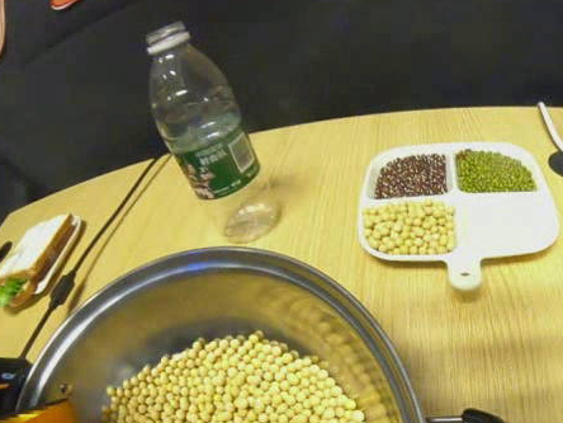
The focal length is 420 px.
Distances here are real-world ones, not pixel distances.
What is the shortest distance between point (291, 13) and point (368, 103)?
0.19m

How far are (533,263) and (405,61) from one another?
379mm

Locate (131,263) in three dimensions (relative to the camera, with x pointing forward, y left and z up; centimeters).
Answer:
(42.1, 16.6, -5.2)

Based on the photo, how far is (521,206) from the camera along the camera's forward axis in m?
0.27

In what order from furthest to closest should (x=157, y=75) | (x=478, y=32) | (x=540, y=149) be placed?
(x=478, y=32), (x=540, y=149), (x=157, y=75)

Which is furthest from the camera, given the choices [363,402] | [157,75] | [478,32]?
[478,32]

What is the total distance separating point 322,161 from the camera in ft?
1.46

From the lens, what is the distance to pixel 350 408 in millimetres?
196

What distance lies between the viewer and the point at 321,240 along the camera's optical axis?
1.120 feet

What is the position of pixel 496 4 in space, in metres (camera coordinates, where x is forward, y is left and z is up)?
(0.413, -0.228, 0.323)

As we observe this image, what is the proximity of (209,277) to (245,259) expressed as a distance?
0.03m

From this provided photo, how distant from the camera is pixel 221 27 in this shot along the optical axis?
0.51 meters

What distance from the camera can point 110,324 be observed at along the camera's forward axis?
25.2 centimetres

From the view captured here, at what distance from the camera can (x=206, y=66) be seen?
0.28 meters

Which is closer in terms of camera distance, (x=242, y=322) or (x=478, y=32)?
(x=242, y=322)

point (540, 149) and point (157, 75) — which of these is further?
point (540, 149)

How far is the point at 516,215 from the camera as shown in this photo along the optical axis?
0.27 metres

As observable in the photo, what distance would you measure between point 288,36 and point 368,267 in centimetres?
39.3

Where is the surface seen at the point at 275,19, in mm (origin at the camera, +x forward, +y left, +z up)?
(498, 35, 293)

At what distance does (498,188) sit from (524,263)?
0.08 metres

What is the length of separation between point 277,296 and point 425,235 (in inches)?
4.84

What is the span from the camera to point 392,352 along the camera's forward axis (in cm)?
14.9

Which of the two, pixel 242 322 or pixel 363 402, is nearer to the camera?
pixel 363 402
